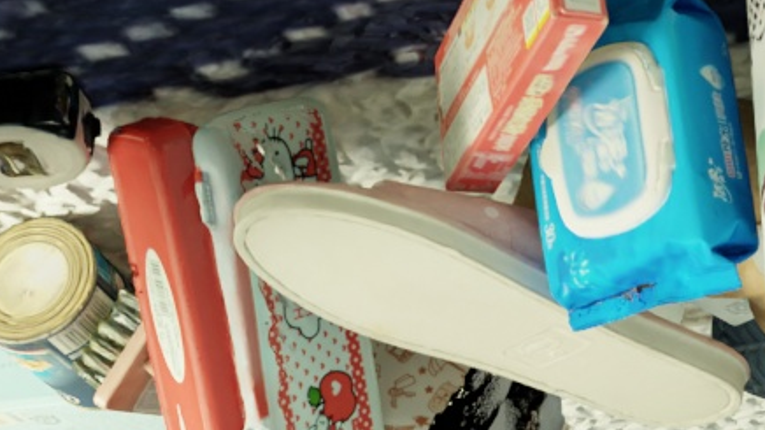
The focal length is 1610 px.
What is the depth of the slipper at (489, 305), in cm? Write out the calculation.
Edge pixels: (235, 205), (748, 370)
Real size parallel to the image plane ≈ 26.0 cm
Size in the image = √((748 − 235)² + (370 − 205)²) = 539 px
Distance from the camera = focal length × real size ÷ size in the image = 1610 × 26.0 ÷ 539 = 77.7 cm
